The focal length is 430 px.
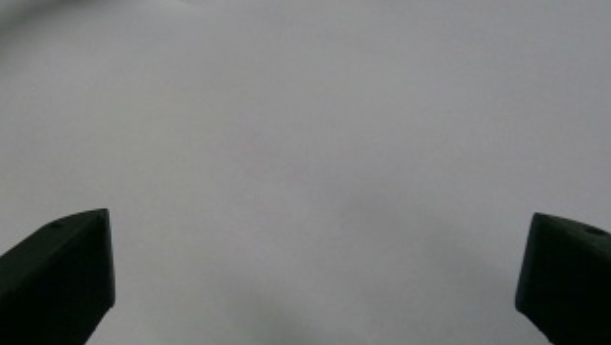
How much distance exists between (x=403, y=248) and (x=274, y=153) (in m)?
0.081

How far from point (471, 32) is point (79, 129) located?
24.0 centimetres

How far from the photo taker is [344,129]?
21.7 cm

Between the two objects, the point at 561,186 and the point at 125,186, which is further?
the point at 125,186

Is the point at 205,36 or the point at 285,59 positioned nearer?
the point at 285,59

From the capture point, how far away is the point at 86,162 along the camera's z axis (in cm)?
23.7

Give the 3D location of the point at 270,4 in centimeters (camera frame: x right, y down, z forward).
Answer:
(-2.6, -12.0, 30.7)

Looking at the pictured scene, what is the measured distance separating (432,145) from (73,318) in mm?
167

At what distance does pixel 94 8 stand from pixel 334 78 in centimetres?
25.2

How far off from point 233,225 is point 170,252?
0.031 m

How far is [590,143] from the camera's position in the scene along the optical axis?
0.613 ft

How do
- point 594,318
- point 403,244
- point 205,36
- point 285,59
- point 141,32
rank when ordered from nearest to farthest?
point 594,318 → point 403,244 → point 285,59 → point 205,36 → point 141,32

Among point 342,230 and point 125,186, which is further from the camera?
point 125,186

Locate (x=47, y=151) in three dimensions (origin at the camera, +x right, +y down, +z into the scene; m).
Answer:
(-0.160, -0.013, 0.250)

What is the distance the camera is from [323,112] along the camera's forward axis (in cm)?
22.8

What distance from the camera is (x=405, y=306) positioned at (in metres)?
0.156

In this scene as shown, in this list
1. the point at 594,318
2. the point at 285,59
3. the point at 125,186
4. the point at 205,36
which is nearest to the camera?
the point at 594,318

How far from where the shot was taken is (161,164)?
0.738 ft

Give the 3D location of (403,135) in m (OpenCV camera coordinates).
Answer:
(0.046, -0.017, 0.208)

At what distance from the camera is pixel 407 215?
18.0cm

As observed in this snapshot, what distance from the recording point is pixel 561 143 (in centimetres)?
18.9

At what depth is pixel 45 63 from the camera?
0.320 metres

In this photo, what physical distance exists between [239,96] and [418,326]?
16.1cm
